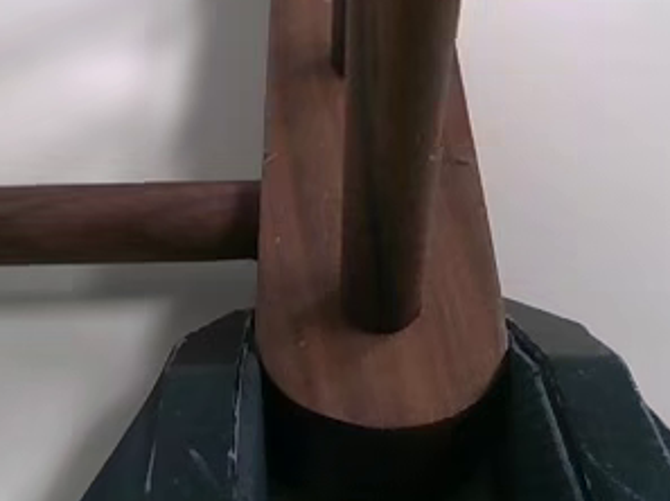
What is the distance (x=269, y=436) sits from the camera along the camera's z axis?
0.086 metres

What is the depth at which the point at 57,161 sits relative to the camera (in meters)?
0.133

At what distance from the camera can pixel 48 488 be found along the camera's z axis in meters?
0.098

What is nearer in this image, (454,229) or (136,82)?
(454,229)

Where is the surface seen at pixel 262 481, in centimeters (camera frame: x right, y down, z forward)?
(-0.7, 2.1, 8.2)

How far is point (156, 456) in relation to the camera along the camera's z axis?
68 mm

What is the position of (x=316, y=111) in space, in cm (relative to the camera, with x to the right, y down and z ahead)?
(-0.2, -1.6, 10.3)

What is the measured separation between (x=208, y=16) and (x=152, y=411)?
0.327 feet

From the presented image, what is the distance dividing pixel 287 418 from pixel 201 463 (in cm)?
1.5

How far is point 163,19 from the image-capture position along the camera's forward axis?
0.512 feet

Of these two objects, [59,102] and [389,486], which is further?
[59,102]

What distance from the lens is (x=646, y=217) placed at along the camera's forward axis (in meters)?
0.126

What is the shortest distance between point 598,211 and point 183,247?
60 millimetres

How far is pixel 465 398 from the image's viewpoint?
3.10 inches

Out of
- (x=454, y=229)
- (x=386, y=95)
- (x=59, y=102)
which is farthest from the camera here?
(x=59, y=102)

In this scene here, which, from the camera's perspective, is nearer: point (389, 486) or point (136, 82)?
point (389, 486)

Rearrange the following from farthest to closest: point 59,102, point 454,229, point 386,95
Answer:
point 59,102
point 454,229
point 386,95

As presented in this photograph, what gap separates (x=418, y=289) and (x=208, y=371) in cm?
2.0

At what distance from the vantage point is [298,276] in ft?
0.287

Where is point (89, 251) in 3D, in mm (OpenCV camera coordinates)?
(-28, 0, 100)

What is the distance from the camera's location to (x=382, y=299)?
0.080m

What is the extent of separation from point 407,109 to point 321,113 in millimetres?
38

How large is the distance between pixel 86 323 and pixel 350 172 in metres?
0.053
